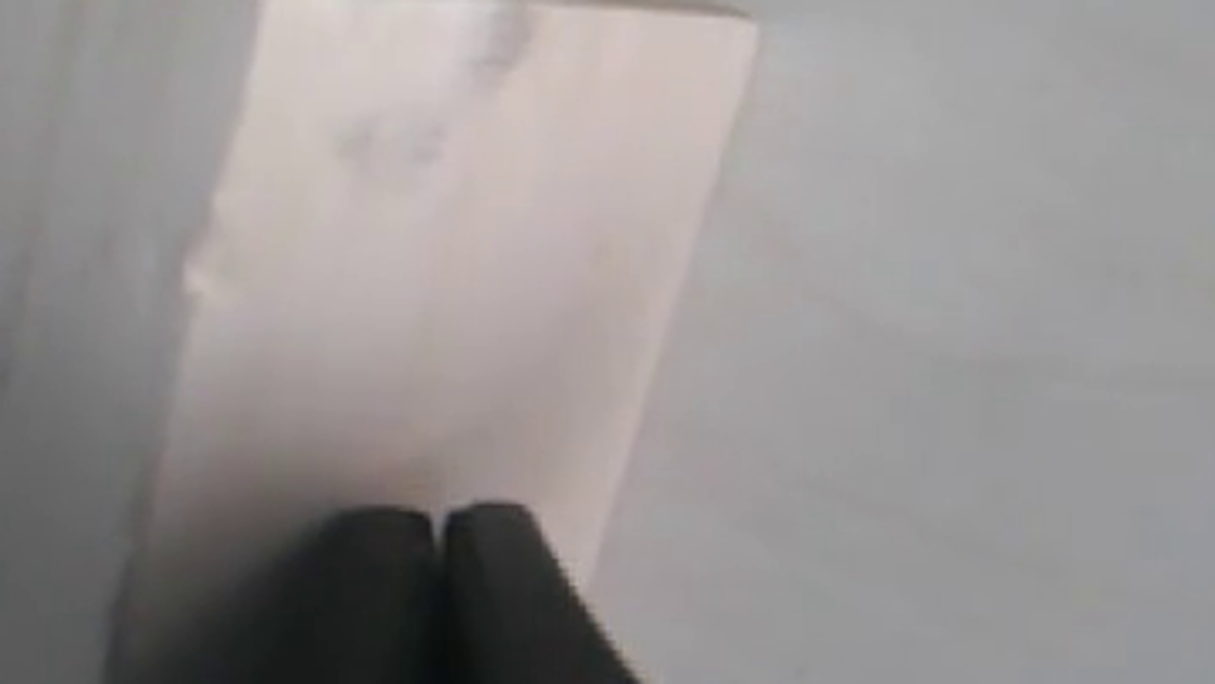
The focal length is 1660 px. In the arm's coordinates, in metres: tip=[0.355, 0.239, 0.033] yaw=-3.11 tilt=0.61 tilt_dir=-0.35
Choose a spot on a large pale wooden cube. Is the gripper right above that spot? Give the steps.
Large pale wooden cube: at (21, 299)
Where the gripper would land: (726, 447)
Offset right in the image ≈ -0.019 m
Offset up in the image ≈ 0.026 m
Image right, in the arm's axes = (cos(yaw), sin(yaw)) = (cos(-3.11), sin(-3.11)) = (-1.000, -0.032)
Image up, in the arm's axes = (-sin(yaw), cos(yaw)) = (0.032, -1.000)
Move = offset right × image right + offset up × image up = -0.019 × (-1.000, -0.032) + 0.026 × (0.032, -1.000) = (0.020, -0.025) m
Goal = tip + move = (0.355, 0.239) + (0.020, -0.025) = (0.375, 0.214) m
Distance to move = √(0.020² + (-0.025)²) = 0.032 m
Lined up (within 0.02 m)? 0.032 ≥ 0.02, so no
